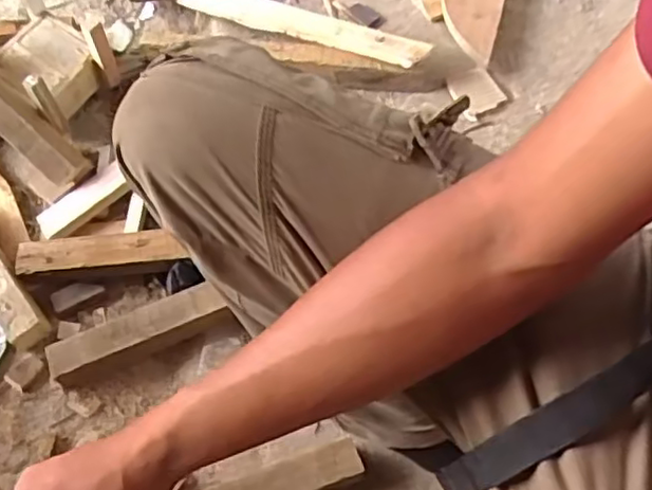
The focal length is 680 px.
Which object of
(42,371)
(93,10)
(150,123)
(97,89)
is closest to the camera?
(150,123)

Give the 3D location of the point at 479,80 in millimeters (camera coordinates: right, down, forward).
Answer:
(218, -238, 1003)

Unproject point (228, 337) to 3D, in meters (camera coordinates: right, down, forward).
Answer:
(-0.117, 0.109, 0.798)

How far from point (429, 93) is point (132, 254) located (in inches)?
19.21

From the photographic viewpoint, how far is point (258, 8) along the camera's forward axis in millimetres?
1053

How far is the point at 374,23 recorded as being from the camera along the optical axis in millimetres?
1060

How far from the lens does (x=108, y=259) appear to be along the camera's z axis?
0.810m

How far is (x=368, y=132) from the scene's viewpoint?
1.384 ft

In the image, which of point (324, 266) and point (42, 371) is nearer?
point (324, 266)

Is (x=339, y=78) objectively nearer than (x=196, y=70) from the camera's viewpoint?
No

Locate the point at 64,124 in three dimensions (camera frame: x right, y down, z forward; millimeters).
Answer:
(-370, -171, 916)

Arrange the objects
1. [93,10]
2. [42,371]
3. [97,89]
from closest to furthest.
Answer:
1. [42,371]
2. [97,89]
3. [93,10]

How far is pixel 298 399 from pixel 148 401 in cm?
43.9

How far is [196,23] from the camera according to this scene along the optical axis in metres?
1.079

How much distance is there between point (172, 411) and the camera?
40.6 centimetres

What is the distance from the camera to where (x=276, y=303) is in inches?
18.45

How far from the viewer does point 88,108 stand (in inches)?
37.84

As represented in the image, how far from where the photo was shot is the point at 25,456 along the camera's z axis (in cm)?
73.1

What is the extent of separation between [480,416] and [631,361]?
0.290 ft

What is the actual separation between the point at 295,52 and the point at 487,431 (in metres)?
0.695

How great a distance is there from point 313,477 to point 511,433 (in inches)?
13.00

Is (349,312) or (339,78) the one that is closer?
(349,312)

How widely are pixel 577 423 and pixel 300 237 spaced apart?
0.185m
